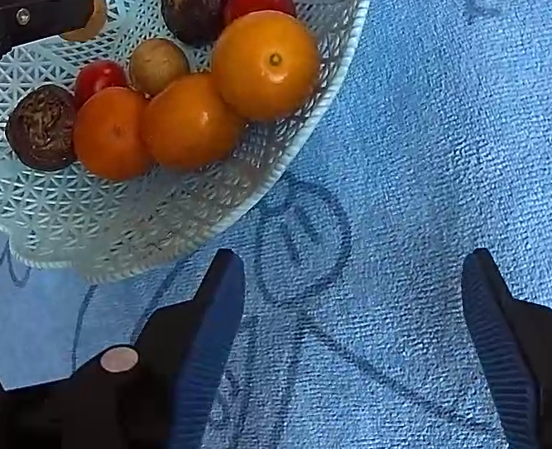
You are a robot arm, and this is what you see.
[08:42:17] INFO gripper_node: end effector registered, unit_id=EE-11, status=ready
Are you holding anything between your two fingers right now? No, the space between my fingers is empty.
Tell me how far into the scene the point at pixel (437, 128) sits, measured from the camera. 15.1 cm.
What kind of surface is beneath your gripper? A soft blue patterned fabric
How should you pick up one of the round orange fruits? Close your fingers gently around its sides so you don't bruise or squash it.
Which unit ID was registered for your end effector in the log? EE-11
